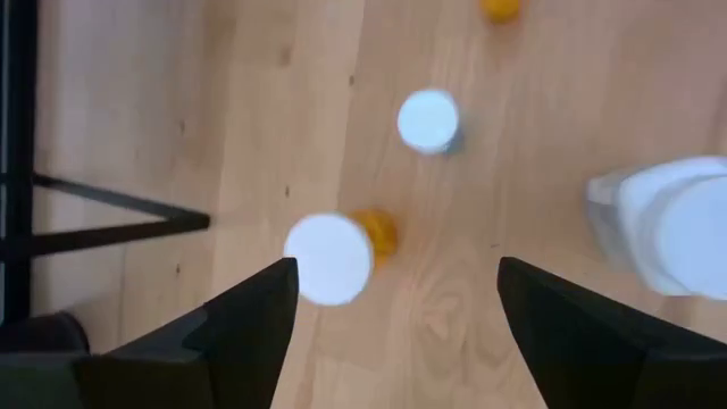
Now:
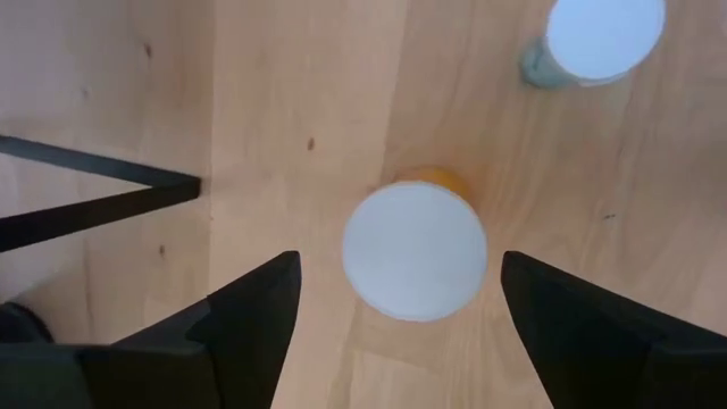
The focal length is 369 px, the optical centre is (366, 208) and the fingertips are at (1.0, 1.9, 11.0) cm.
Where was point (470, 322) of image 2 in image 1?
[401, 328]
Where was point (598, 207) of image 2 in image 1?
[486, 238]
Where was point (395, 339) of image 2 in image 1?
[347, 343]
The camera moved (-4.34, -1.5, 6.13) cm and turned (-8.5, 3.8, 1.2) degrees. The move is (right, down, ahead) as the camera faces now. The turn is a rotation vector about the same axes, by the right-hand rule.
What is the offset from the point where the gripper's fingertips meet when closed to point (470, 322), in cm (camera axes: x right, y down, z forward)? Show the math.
Same point in image 1: (401, 328)
Lens distortion: small
Without the rotation = (401, 328) rotated by (8.5, -3.8, -1.2) degrees = (377, 269)
Shift in x = 377 − 470 = -93 px
Pixels from centre = 377 − 366 = 11 px
Depth = (focal length × move right − pixels from centre × move ahead) ÷ shift = (369 × (-4.34) − 11 × 6.13) ÷ (-93) = (-1601.46 − 67.43) ÷ (-93) = -1668.89 ÷ (-93) = 17.9 cm
Right of the camera = (x − centre x) × depth ÷ focal length = (470 − 366) × 17.9 ÷ 369 = 5.0 cm
Down from the camera = (y − centre y) × depth ÷ focal length = (322 − 208) × 17.9 ÷ 369 = 5.5 cm
From the fingertips = (right, down, depth) − fingertips = (5.0, 5.5, 17.9) − (1.0, 1.9, 11.0) = (4.0, 3.6, 6.9) cm
Between the fingers? no
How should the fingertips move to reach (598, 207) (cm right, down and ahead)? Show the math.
Same point in image 1: (486, 238)
Lens distortion: small
Without the rotation = (486, 238) rotated by (8.5, -3.8, -1.2) degrees = (459, 181)
Shift in x = 459 − 598 = -139 px
Pixels from centre = 459 − 366 = 93 px
Depth = (focal length × move right − pixels from centre × move ahead) ÷ shift = (369 × (-4.34) − 93 × 6.13) ÷ (-139) = (-1601.46 − 570.09) ÷ (-139) = -2171.55 ÷ (-139) = 15.6 cm
Right of the camera = (x − centre x) × depth ÷ focal length = (598 − 366) × 15.6 ÷ 369 = 9.8 cm
Down from the camera = (y − centre y) × depth ÷ focal length = (207 − 208) × 15.6 ÷ 369 = 0.0 cm
From the fingertips = (right, down, depth) − fingertips = (9.8, 0.0, 15.6) − (1.0, 1.9, 11.0) = (8.8, -1.9, 4.6) cm
Between the fingers? no
